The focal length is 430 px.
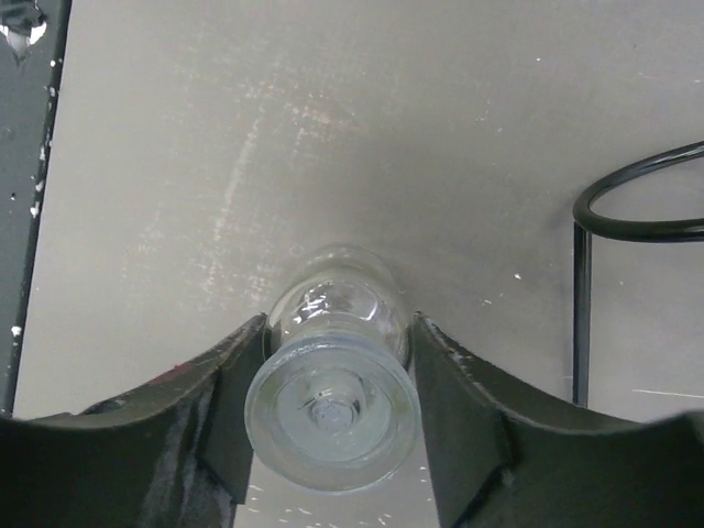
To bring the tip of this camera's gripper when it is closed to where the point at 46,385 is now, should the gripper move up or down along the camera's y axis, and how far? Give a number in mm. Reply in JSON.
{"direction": "down", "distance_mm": 32}

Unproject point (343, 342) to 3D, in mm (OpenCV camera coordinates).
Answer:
(-2, 16, 90)

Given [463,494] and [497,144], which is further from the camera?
[497,144]

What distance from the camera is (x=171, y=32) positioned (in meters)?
0.15

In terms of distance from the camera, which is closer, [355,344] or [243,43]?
[355,344]

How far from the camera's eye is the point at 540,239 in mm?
173

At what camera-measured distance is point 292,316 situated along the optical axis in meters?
0.12

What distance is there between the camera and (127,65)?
157mm

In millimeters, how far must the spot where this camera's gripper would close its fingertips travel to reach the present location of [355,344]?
59

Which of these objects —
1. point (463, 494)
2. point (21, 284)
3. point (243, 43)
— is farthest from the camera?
point (21, 284)

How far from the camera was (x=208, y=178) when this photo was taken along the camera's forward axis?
0.549 ft

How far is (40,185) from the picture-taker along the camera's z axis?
0.17 metres

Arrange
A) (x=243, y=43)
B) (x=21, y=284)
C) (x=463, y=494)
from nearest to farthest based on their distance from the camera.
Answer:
(x=463, y=494) < (x=243, y=43) < (x=21, y=284)

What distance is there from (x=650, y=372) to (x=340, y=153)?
0.16 metres

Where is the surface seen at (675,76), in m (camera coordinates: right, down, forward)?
(0.120, -0.071, 0.158)

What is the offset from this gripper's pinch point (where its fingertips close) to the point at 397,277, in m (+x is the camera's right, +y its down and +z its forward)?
(0.022, -0.016, 0.028)

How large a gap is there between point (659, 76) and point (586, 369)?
0.381 feet

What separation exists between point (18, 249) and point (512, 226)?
0.20m

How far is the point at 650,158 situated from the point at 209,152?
169mm

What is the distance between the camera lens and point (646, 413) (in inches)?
7.56

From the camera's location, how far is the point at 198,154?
16.5cm

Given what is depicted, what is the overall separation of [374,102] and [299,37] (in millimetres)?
35

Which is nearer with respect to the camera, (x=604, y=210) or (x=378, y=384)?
(x=378, y=384)

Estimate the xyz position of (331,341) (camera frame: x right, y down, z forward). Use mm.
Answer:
(-4, 15, 90)

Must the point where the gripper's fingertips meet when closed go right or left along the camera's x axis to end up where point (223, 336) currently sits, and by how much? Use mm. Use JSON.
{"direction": "left", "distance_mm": 51}

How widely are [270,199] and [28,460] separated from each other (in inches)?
5.45

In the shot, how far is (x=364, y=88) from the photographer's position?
6.28 inches
